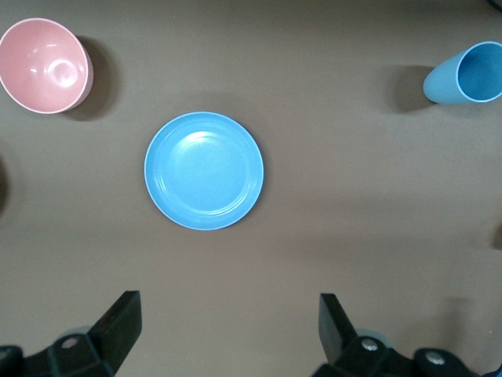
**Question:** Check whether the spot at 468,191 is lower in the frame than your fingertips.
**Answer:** no

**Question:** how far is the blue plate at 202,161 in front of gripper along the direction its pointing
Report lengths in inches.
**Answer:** 14.5 inches

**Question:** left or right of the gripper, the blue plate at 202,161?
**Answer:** left

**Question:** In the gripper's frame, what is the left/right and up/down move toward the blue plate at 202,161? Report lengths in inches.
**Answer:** 2.8 inches left and 2.6 inches up

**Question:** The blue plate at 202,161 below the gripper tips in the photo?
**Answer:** no

